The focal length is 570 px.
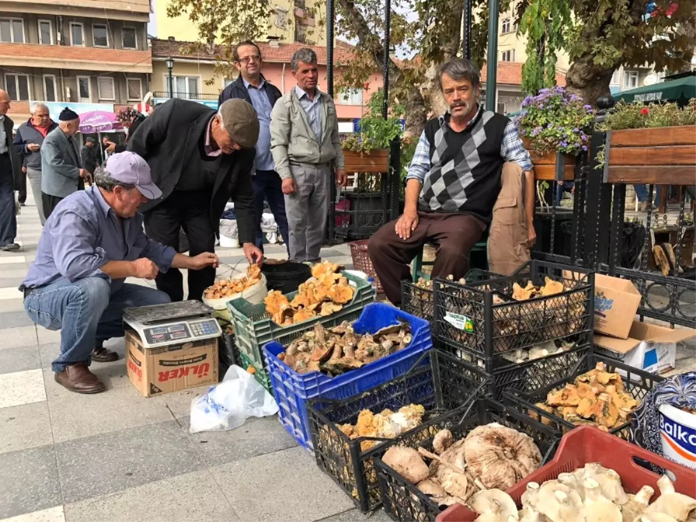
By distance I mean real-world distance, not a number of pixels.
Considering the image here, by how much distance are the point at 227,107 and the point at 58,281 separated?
147cm

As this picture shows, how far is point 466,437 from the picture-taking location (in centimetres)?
226

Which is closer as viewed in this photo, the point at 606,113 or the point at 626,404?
the point at 626,404

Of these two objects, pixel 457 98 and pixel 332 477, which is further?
pixel 457 98

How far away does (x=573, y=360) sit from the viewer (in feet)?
10.0

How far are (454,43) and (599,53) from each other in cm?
233

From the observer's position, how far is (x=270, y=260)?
447 cm

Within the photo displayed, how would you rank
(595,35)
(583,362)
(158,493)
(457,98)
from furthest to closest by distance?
(595,35)
(457,98)
(583,362)
(158,493)

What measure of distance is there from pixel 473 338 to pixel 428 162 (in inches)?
68.4

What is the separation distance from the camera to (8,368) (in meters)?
3.79

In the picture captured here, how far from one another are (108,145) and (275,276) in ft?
19.5

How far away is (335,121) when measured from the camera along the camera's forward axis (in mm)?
5699

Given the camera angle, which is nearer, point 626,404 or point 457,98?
point 626,404

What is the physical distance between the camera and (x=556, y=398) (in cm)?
256

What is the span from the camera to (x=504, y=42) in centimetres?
3509

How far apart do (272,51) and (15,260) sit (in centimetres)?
2689

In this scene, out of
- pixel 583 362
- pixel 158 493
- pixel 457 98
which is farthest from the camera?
pixel 457 98

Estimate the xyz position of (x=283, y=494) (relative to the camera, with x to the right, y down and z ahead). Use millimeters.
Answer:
(-270, 975, 2379)

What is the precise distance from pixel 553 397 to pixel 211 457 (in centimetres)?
160

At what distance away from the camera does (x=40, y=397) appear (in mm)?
3336

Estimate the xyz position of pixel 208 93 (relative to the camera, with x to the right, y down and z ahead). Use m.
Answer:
(-8.36, -10.06, 34.12)

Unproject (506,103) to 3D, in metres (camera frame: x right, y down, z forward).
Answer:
(9.23, -9.17, 33.16)

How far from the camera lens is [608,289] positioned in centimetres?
324
